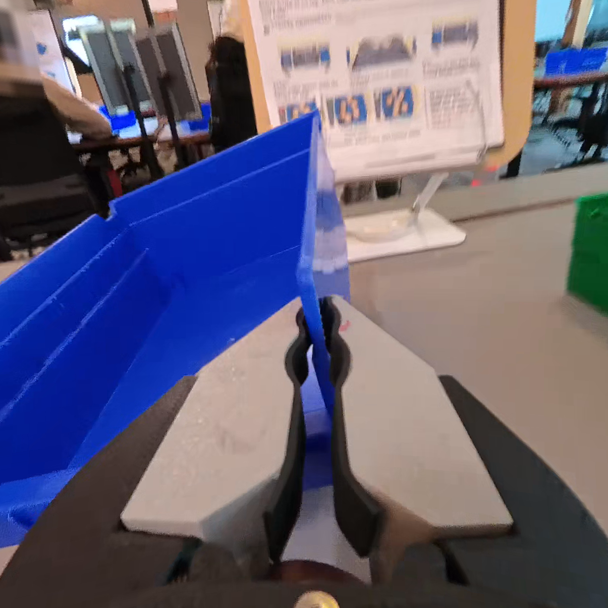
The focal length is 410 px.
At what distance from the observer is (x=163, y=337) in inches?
13.15

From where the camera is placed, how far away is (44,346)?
0.258 metres

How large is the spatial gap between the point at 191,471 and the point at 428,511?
0.136ft

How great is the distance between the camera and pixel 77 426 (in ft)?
0.829

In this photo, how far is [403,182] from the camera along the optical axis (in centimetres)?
365.6

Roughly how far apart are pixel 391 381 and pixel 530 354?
0.338 meters

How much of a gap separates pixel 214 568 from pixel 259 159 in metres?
0.343

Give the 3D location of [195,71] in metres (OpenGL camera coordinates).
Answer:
(-1.283, 2.753, -5.182)

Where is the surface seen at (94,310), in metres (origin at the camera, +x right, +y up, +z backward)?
(-0.153, -0.006, -0.306)

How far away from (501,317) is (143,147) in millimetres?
2107

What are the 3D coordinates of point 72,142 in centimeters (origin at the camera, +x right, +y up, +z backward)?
(-109.3, 75.4, -204.9)

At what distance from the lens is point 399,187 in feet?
8.123

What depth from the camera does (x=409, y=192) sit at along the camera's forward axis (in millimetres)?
3391

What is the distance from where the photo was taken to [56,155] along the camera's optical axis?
187.8 centimetres

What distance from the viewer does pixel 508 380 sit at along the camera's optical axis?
1.122 feet

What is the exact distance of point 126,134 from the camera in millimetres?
2163

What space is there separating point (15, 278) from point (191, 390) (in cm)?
23.2

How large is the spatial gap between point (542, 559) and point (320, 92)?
0.514m
